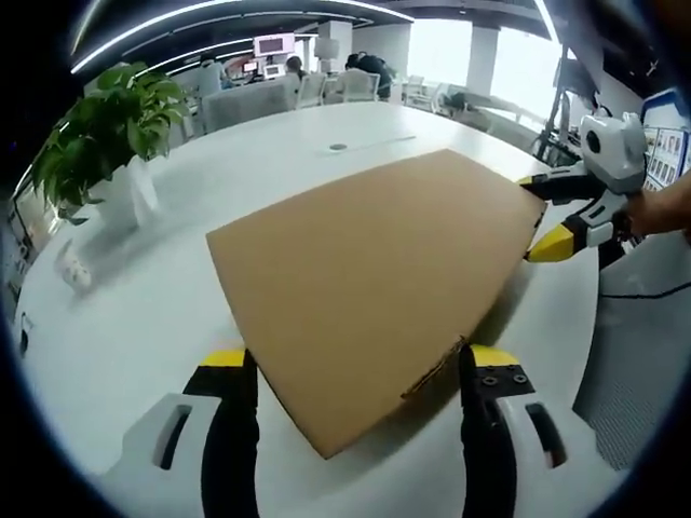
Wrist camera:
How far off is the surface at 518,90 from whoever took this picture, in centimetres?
The surface at 518,90 sits about 282.2 cm away.
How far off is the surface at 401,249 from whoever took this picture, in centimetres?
The surface at 401,249 sits about 13.4 cm away.
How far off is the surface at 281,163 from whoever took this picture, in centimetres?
The surface at 281,163 sits about 43.0 cm away.
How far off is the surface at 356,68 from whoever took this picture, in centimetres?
The surface at 356,68 sits about 260.0 cm away.
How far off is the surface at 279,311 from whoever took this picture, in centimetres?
The surface at 279,311 sits about 10.2 cm away.
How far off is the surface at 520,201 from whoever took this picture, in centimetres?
The surface at 520,201 sits about 18.6 cm away.
